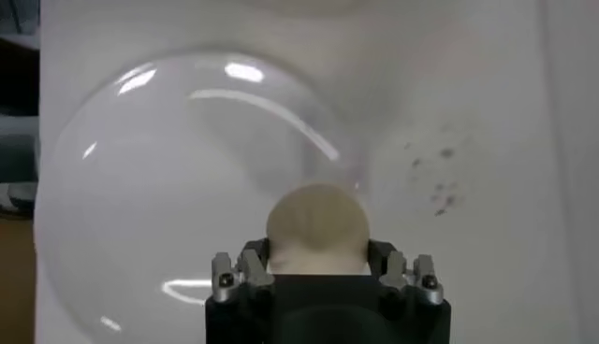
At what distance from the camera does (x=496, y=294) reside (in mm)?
358

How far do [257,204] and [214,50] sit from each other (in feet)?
0.586

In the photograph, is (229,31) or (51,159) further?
(229,31)

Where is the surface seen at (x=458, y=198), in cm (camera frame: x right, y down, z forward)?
(18.2, 2.7, 36.2)

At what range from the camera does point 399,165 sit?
0.358 metres

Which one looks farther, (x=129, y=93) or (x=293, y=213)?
(x=129, y=93)

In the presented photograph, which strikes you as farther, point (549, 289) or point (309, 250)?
point (549, 289)

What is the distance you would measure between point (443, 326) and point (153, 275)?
280 millimetres

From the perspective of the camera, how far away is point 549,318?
0.362 meters

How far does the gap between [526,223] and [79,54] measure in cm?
54.3

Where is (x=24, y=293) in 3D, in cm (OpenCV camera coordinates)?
(-89.1, 37.9, 98.8)

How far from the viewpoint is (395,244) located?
349 mm

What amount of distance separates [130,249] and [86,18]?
0.253 m

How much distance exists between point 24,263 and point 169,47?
1.082 m

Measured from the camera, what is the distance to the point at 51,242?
0.293 meters

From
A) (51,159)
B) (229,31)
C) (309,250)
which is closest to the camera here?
(309,250)

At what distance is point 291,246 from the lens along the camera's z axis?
223mm

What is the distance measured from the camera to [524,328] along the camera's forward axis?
358mm

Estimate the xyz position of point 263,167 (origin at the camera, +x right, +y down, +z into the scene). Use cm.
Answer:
(-4.2, -0.8, 33.3)

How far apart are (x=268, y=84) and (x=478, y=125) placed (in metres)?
0.256

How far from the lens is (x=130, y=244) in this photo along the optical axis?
312 millimetres

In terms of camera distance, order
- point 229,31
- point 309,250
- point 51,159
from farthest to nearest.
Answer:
point 229,31 → point 51,159 → point 309,250

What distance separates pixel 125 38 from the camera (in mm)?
336
